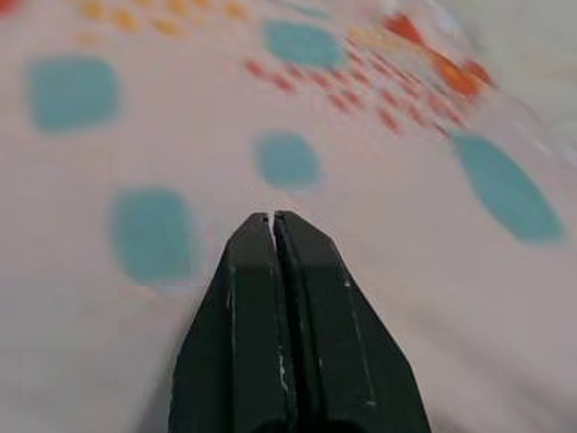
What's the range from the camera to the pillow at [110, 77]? 157 mm
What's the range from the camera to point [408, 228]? 141 mm
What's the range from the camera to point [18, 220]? 126 mm
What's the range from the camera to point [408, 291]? 128 mm
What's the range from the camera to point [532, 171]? 171 mm
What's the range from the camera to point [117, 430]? 106 mm
